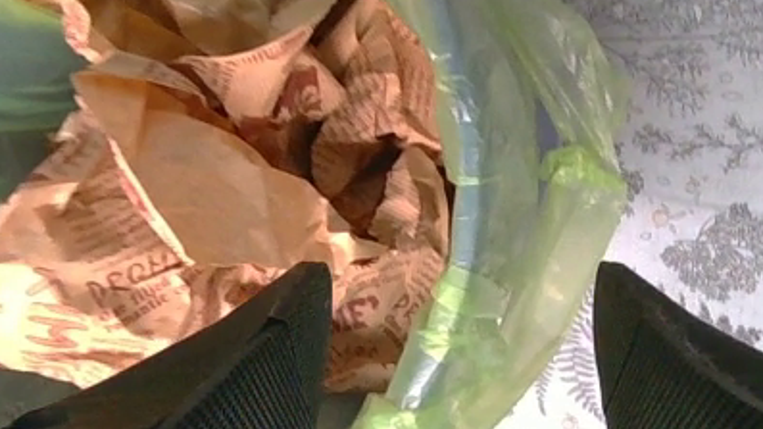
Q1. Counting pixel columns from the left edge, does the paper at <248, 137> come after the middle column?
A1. no

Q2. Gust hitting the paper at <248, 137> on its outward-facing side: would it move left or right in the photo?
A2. right

